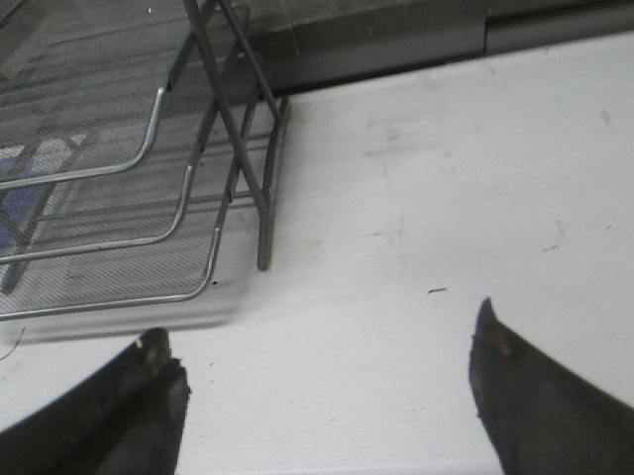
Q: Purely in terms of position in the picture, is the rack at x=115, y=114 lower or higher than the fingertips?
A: higher
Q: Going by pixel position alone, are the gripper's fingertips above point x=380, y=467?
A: yes
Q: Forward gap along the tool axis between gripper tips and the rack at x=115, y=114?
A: 29.0 cm
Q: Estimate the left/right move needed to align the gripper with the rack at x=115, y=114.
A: left: 16.0 cm
